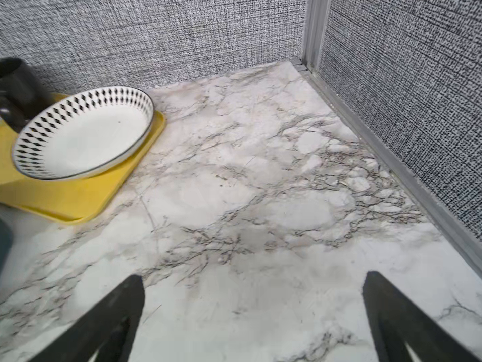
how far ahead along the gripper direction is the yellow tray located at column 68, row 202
7.6 inches.
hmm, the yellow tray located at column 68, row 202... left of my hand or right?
Left, I think.
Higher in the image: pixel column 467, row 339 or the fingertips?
The fingertips are higher in the image.
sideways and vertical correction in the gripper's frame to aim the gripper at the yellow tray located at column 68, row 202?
Shift 10.2 inches to the left and 4.0 inches down.
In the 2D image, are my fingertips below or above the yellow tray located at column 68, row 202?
In the 2D image, the fingertips are below the yellow tray located at column 68, row 202.
